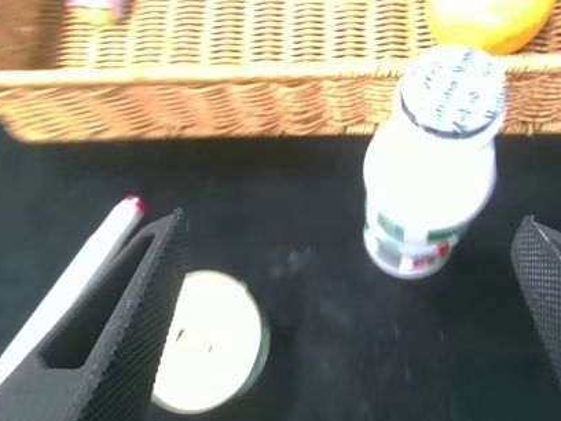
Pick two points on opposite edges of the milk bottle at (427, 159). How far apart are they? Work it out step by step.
True size ≈ 4.9 cm
Edges: (374, 134), (492, 189)
Apparent size = √((492 − 374)² + (189 − 134)²) = 130 px
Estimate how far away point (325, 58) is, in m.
0.296
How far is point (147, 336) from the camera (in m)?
0.098
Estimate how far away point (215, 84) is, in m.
0.238
